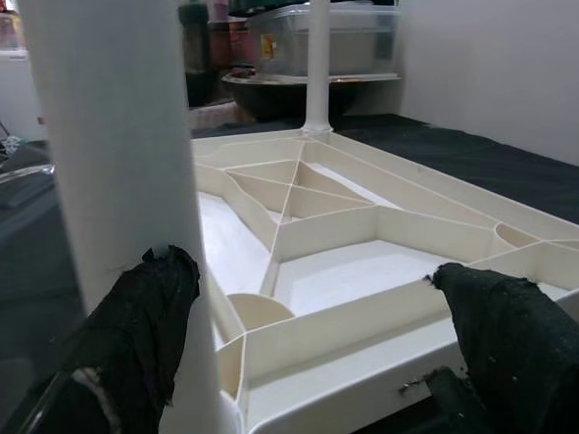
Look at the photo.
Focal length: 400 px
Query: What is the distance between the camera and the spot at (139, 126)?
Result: Approximately 8.2 cm.
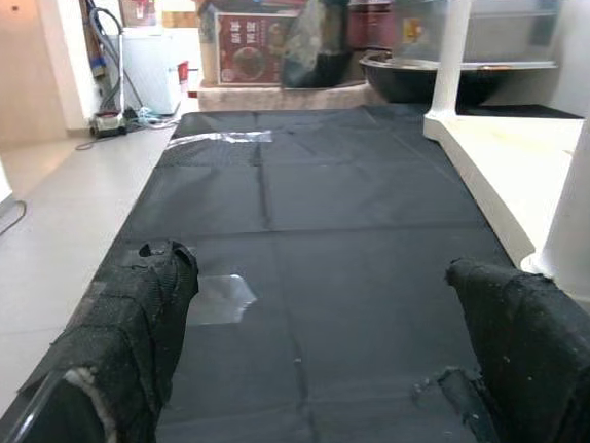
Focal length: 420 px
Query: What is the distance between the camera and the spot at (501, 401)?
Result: Approximately 8.1 cm.
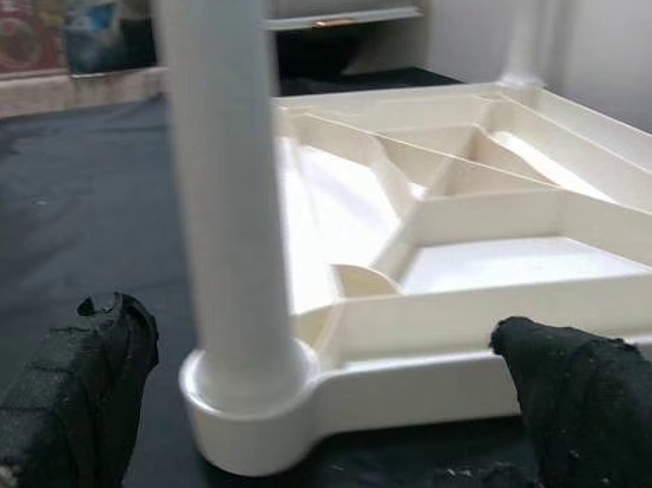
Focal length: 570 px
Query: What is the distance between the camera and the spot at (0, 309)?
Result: Approximately 28.6 cm.
